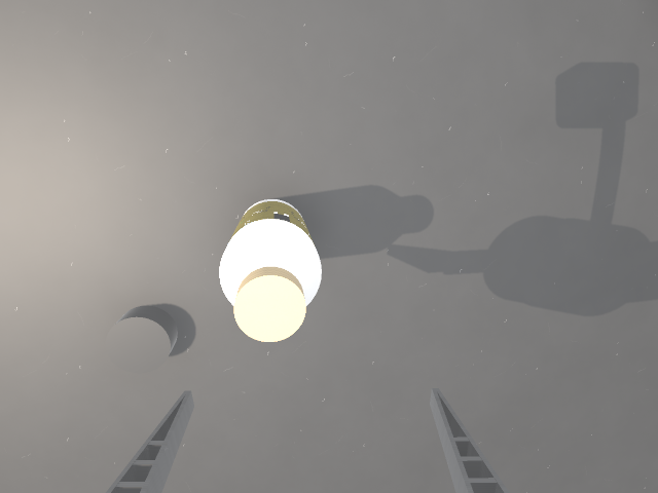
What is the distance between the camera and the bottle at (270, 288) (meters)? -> The bottle at (270, 288) sits about 0.160 m away.
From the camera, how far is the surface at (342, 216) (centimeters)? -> 32.6 cm from the camera.
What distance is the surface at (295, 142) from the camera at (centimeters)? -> Depth: 30.7 cm.
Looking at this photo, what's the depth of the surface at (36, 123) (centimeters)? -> 28.0 cm or so.
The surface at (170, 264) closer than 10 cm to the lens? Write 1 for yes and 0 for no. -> 0
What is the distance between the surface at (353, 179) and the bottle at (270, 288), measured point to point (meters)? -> Around 0.181 m.
